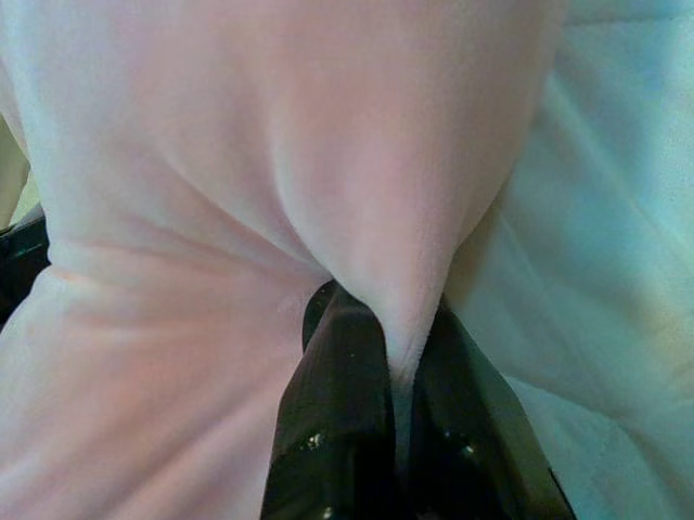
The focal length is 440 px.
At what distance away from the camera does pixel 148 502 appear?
0.310 ft

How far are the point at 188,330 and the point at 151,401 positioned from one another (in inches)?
0.69

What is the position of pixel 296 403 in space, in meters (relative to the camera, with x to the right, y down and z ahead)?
(-0.007, 0.021, 0.062)

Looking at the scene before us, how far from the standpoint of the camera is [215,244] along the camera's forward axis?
3.77 inches

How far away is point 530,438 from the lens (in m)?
0.059

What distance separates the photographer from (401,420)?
6.4 cm

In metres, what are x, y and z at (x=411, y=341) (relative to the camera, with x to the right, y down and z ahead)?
(0.010, 0.012, 0.065)

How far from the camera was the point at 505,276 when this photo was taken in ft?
0.321

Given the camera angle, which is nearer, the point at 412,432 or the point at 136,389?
the point at 412,432

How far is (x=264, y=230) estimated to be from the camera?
8.9 cm

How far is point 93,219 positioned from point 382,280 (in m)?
0.074

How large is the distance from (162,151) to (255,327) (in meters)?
0.043

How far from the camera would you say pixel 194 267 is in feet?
0.329

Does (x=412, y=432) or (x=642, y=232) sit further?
(x=642, y=232)

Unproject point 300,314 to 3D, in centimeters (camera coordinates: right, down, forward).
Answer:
(-1.0, 1.3, 9.8)

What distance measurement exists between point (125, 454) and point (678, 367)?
0.112 metres

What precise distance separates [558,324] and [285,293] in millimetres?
58

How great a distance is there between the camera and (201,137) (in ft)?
0.259

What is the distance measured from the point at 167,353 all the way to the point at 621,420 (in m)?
0.097

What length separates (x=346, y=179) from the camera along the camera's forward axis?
2.74 inches
